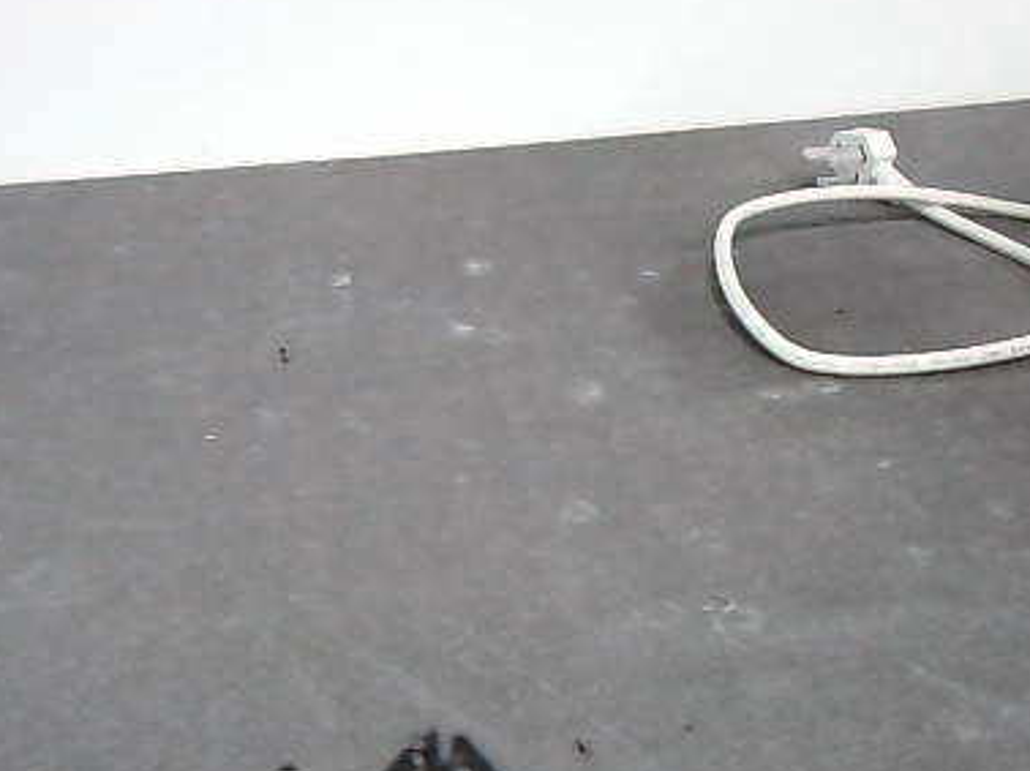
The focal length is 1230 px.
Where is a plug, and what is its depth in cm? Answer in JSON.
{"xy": [859, 156], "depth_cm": 63.3}
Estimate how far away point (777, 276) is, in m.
0.56
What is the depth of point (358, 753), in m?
0.31
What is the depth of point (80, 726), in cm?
32.6
